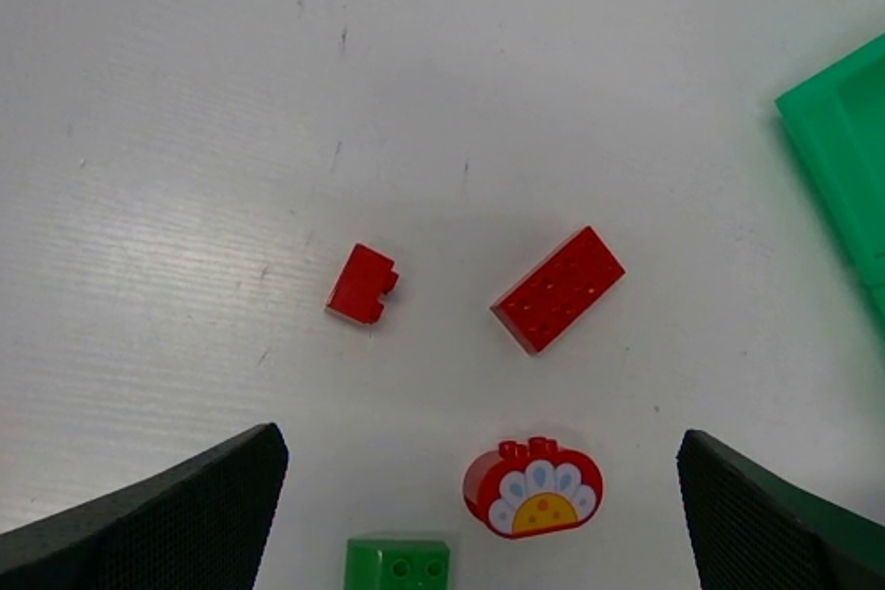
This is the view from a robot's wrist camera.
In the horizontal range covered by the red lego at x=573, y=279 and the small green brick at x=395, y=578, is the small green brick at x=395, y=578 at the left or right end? left
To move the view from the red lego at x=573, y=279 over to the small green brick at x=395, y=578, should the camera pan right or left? left
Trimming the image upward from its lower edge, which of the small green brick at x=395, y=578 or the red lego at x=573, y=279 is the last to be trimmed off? the red lego
